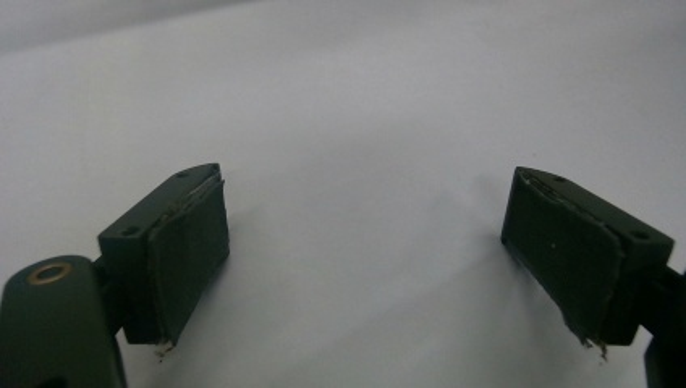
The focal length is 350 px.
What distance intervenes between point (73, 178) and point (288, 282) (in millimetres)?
82

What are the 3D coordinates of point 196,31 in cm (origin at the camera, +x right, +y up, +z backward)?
(-6.8, 7.6, -16.2)

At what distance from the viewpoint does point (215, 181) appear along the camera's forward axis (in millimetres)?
89

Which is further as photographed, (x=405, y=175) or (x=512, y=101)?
(x=512, y=101)

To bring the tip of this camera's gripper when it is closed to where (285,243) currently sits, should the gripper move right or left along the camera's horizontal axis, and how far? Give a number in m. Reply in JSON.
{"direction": "left", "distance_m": 0.022}

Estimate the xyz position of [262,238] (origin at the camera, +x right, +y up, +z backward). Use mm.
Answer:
(-24, -13, -106)

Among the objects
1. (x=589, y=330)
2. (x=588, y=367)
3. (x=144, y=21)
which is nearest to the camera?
(x=589, y=330)

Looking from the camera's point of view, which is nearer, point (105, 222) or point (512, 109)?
point (105, 222)

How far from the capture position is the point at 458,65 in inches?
6.06

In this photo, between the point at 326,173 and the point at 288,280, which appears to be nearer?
the point at 288,280

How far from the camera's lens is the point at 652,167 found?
0.125 meters

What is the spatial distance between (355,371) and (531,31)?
173mm

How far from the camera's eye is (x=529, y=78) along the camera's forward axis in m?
0.150

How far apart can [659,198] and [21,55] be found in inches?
10.00

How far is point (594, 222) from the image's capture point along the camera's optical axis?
0.211ft

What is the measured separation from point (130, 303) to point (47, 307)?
12 mm

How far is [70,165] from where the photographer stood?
4.67 inches

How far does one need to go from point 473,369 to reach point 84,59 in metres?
0.187

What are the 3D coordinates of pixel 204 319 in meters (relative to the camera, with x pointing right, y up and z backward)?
(-0.037, -0.033, -0.093)

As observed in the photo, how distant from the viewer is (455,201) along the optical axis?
11.5 centimetres

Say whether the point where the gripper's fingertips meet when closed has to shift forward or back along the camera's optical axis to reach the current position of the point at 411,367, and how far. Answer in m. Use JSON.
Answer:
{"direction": "back", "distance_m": 0.020}

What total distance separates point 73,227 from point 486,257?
0.125 meters

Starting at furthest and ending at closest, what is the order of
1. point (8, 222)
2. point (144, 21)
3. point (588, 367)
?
1. point (144, 21)
2. point (8, 222)
3. point (588, 367)

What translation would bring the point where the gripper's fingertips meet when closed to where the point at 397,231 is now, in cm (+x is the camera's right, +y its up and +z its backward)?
(1.2, -1.6, -0.1)

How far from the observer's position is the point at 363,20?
0.561 feet

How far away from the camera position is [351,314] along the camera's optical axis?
0.311 feet

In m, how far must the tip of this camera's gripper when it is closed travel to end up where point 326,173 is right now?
0.016
